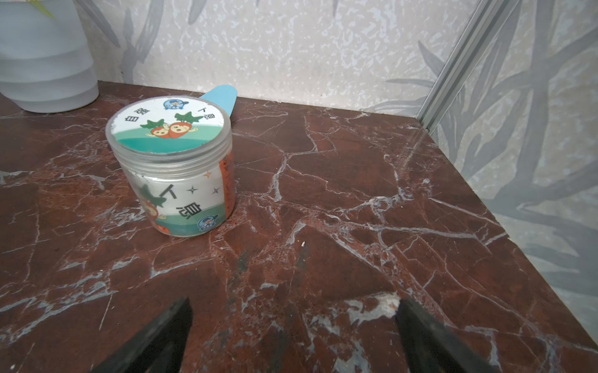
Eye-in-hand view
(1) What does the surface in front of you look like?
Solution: Reddish-brown marble with white veins
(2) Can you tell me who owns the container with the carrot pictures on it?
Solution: No, I can't tell who owns it from what I see.
(3) Work out how far point (x=350, y=26) is from the camera's viewpoint.
Solution: 359 millimeters
(4) Who's farther from the camera here, point (x=141, y=249) or point (x=446, y=221)?
Solution: Point (x=446, y=221)
(5) Estimate how far from the lens the printed plastic jar at (x=174, y=168) is.
Solution: 139 millimeters
(6) In the actual world, point (x=141, y=249) is how far from the printed plastic jar at (x=174, y=168)?
Solution: 91 millimeters
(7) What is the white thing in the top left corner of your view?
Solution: A ribbed white pot or container
